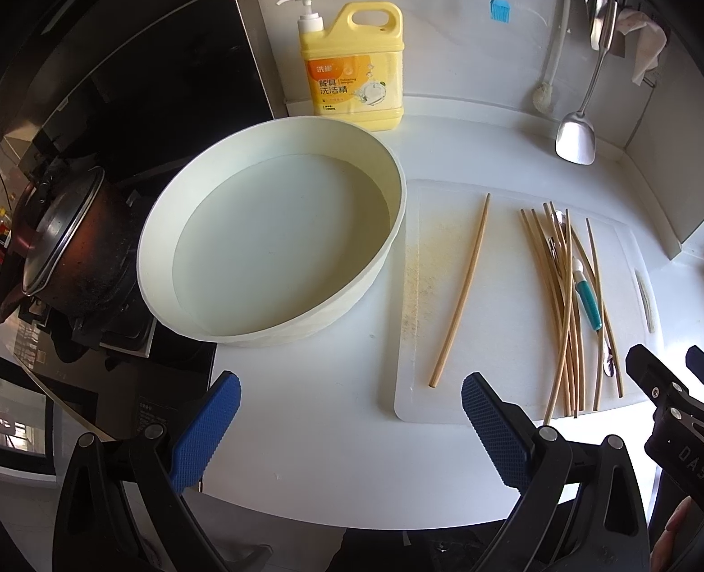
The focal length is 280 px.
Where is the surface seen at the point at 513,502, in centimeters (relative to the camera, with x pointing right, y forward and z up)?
(14.8, 16.1, -19.5)

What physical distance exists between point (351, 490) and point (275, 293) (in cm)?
19.5

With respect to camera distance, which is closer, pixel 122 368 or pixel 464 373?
pixel 464 373

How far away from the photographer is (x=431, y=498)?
17.8 cm

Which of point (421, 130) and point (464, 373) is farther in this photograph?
point (421, 130)

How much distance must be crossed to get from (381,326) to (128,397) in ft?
1.083

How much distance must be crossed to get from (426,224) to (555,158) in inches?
12.95

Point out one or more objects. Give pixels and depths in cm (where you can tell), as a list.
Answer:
- dark pot (68, 248)
- lone chopstick (463, 294): 24.8 cm
- white basin (271, 248): 28.2 cm

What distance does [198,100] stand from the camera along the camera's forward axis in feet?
1.060

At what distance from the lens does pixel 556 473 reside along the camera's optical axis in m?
0.043

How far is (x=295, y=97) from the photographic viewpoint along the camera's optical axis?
0.411 metres

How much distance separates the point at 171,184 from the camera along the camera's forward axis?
0.278m

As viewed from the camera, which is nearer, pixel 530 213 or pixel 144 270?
pixel 144 270

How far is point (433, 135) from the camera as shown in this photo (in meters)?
0.384

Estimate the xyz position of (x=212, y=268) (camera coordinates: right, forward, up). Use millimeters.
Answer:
(-154, 278, 21)

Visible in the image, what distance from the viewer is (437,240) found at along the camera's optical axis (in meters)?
0.280

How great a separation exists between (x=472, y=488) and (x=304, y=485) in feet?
0.490

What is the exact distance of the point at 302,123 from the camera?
1.005 feet
